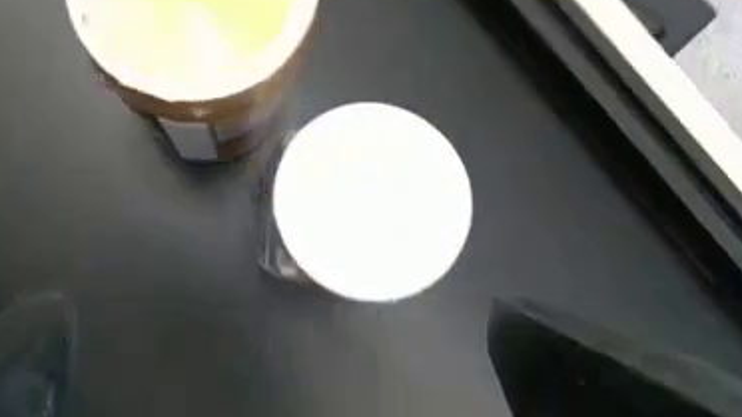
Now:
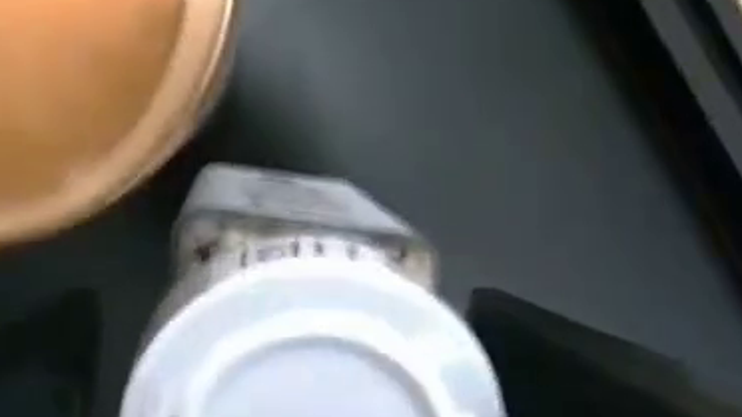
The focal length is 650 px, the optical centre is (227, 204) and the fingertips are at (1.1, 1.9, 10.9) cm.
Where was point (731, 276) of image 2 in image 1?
[660, 238]
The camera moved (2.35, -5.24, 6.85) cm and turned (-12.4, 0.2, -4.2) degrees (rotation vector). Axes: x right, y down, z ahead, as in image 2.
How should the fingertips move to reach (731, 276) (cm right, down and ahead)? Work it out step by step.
Match in image 1: (660, 238)
Lens distortion: small
With the camera's turn undone = (660, 238) rotated by (12.4, -0.2, 4.2) degrees = (661, 129)
Shift in y = 129 - 276 = -147 px
Pixels from centre = 129 - 204 = -75 px
Depth = (focal length × move down - pixels from centre × move ahead) / shift = (650 × (-5.24) - (-75) × 6.85) / (-147) = (-3406 - (-513.75)) / (-147) = -2892.25 / (-147) = 19.7 cm
Right of the camera ≈ 15.5 cm
Down from the camera ≈ 2.2 cm
Offset = (right, down, depth) - fingertips = (15.5, 2.2, 19.7) - (1.1, 1.9, 10.9) = (14.4, 0.3, 8.8) cm
Between the fingers? no
